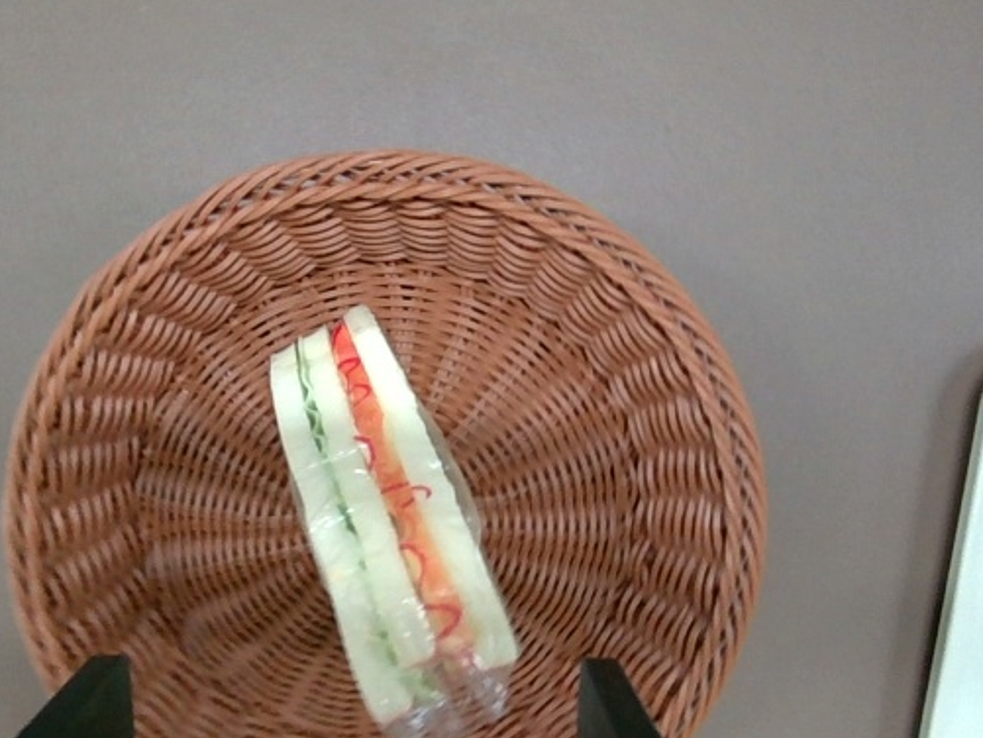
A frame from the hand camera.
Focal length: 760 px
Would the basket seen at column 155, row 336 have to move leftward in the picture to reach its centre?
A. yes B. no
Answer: B.
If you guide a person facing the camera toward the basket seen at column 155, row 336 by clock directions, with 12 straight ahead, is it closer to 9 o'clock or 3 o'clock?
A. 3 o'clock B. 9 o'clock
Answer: A.
